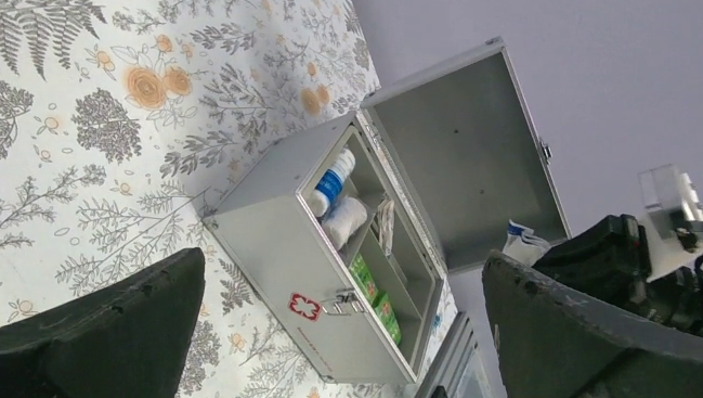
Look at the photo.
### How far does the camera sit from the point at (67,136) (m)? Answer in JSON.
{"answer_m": 0.354}

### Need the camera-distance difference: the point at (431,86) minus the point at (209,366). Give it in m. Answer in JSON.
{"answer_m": 0.089}

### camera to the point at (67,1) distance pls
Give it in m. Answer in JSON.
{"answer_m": 0.378}

